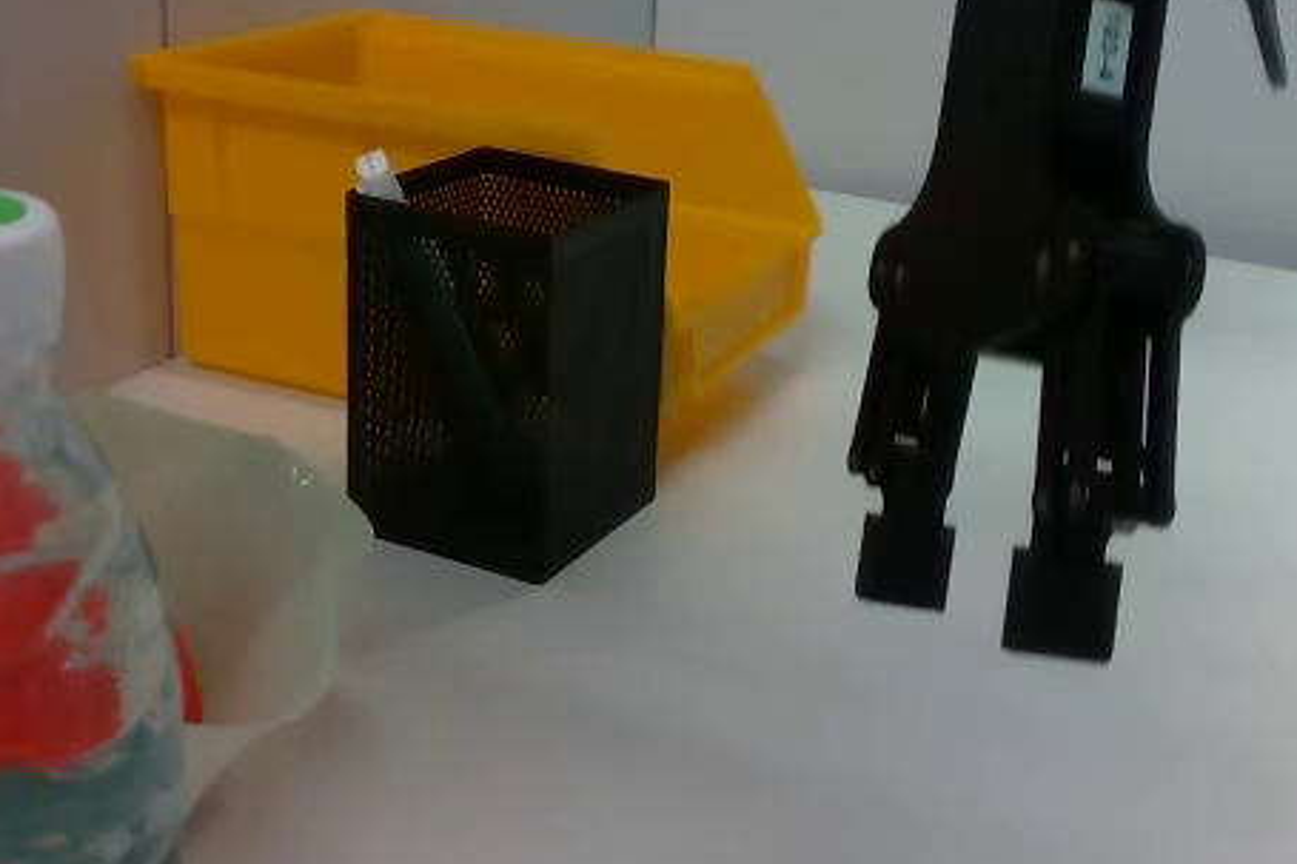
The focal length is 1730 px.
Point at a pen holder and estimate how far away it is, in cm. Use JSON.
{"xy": [505, 366], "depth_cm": 49.8}
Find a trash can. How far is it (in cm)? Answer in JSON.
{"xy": [457, 138], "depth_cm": 58.1}
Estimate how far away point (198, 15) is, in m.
0.654
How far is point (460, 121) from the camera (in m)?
0.578
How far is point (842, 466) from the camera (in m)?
0.612
